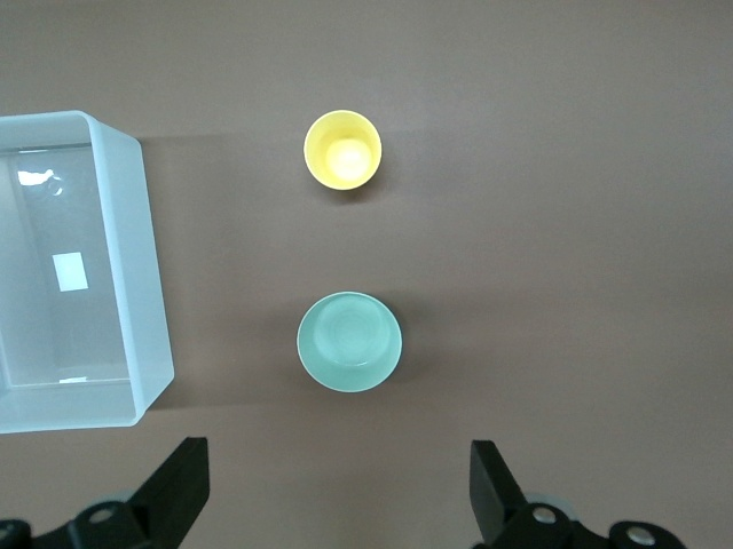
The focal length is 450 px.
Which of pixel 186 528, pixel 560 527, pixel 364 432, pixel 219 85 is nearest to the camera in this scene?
pixel 560 527

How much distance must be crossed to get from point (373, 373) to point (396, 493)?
0.183 metres

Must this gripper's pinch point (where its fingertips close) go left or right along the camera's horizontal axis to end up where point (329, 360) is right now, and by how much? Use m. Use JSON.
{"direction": "left", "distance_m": 0.040}

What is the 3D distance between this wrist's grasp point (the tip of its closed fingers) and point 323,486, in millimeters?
474

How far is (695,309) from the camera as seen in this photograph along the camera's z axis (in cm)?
53.7

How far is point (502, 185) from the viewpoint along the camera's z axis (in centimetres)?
51.8

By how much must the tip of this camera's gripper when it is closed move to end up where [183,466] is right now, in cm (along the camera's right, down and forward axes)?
(-4.4, -0.7, -3.5)

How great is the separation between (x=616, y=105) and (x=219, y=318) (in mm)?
531

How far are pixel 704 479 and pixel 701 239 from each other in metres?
0.315

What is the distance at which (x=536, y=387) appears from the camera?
556 mm

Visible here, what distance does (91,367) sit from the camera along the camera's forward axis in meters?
0.562

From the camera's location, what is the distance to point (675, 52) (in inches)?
19.32

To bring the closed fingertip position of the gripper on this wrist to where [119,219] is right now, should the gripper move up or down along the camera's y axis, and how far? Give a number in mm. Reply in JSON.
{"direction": "up", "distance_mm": 124}

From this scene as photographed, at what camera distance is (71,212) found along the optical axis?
530mm

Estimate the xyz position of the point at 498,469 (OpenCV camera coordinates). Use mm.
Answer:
(37, 55, 127)

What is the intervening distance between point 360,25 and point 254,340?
38.9 centimetres

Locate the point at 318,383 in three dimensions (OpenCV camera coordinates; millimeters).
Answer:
(-65, 132, 562)

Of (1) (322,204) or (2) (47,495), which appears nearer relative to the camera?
(1) (322,204)

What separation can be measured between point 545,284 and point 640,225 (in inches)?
5.10

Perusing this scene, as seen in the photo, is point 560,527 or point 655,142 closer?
point 560,527

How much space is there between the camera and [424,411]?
565 mm

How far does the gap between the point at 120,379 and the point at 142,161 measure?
0.902 feet

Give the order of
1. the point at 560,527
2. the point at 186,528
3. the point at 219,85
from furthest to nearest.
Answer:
the point at 219,85, the point at 186,528, the point at 560,527

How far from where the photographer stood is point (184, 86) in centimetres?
50.6

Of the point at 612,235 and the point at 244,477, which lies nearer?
the point at 612,235

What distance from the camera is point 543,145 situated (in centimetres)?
50.9

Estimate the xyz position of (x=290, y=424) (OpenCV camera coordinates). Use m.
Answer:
(-0.103, 0.188, 0.571)
